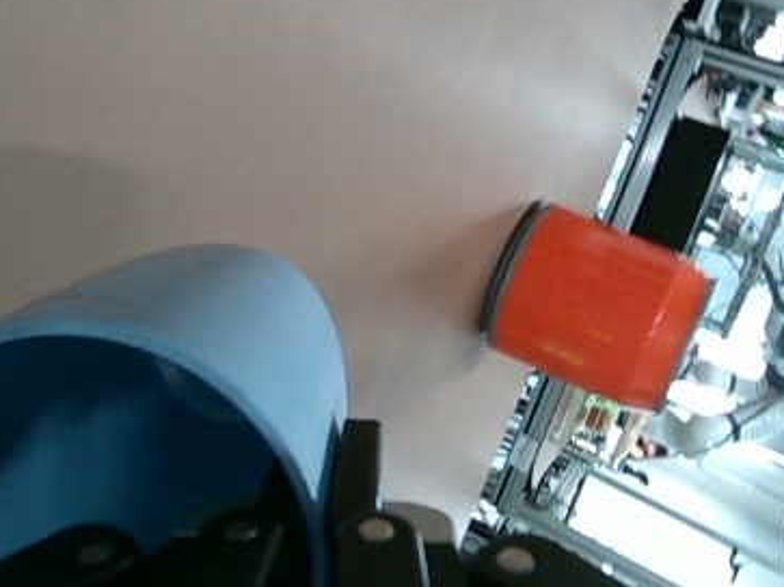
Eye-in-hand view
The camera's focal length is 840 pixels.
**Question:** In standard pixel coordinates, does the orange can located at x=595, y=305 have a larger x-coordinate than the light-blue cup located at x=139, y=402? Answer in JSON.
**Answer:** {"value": "yes"}

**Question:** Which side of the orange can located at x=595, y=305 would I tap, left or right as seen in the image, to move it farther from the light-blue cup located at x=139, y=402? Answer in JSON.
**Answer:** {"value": "left"}

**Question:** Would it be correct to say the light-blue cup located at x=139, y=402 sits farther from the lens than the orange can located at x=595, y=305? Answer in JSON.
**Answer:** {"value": "no"}

